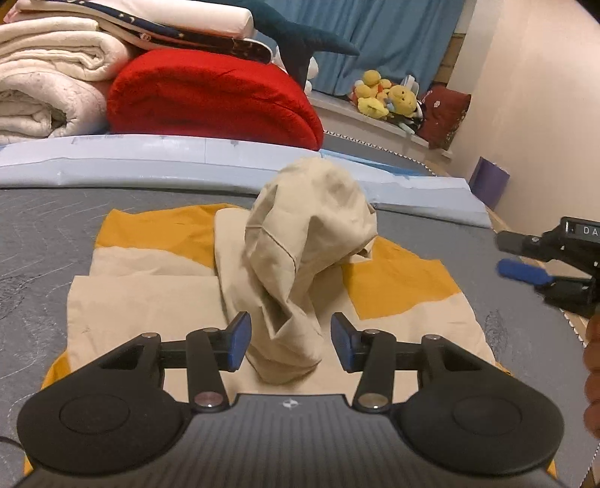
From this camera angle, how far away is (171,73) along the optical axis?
0.486 metres

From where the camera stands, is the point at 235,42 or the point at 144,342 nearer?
the point at 144,342

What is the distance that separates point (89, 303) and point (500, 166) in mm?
1818

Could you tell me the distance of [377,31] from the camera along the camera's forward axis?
1.474m

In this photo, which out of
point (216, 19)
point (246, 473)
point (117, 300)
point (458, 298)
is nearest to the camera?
point (246, 473)

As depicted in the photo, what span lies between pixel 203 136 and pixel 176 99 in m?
0.121

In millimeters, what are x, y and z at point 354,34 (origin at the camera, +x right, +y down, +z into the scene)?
(435, -1504, 1478)

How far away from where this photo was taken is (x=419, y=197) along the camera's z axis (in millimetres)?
790

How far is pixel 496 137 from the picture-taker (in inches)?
48.88

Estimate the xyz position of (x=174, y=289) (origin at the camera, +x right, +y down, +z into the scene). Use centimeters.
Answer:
(-12.6, 4.3, 27.7)

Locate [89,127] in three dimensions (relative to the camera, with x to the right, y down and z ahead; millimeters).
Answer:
(-494, -298, 491)

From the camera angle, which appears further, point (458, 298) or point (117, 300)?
point (458, 298)

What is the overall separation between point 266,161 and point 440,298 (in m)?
0.465

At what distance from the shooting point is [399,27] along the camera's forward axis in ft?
4.763

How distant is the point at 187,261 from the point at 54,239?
9.32 inches

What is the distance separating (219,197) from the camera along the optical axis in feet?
1.699

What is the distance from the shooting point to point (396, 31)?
1.469 meters

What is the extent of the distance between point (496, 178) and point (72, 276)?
1.680m

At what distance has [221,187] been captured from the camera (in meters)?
0.527

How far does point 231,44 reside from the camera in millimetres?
580

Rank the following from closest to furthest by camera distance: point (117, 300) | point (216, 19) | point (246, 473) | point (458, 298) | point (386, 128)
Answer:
point (246, 473) < point (117, 300) < point (458, 298) < point (216, 19) < point (386, 128)

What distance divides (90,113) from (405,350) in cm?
75.1

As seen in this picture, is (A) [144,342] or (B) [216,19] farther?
(B) [216,19]
